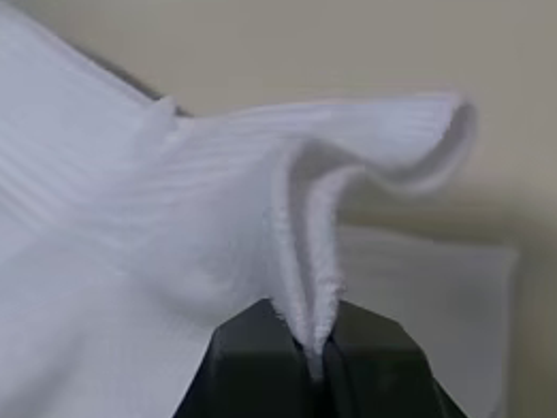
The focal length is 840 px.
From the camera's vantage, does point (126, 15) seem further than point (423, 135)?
Yes

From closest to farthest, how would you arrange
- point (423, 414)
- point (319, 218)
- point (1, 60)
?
point (423, 414), point (319, 218), point (1, 60)

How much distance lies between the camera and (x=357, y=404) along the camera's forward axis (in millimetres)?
70

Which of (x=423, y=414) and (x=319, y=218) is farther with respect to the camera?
(x=319, y=218)

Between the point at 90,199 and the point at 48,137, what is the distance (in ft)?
0.082

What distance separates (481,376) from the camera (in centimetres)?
14.8

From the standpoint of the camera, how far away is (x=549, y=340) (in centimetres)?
15.2

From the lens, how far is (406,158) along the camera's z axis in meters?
0.099

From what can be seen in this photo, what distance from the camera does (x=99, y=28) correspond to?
0.809 ft

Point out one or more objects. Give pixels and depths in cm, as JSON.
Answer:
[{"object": "white socks", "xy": [82, 244], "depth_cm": 18.6}]

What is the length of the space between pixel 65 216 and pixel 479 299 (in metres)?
0.098

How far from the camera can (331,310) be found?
3.27 inches

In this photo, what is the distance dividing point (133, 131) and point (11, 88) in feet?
0.136

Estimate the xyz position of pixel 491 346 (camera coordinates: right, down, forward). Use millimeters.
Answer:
(38, 25, 151)

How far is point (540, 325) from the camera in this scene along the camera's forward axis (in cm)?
15.4

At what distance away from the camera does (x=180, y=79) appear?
22.5 centimetres

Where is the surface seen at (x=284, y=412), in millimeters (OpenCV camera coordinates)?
(0, 17, 69)
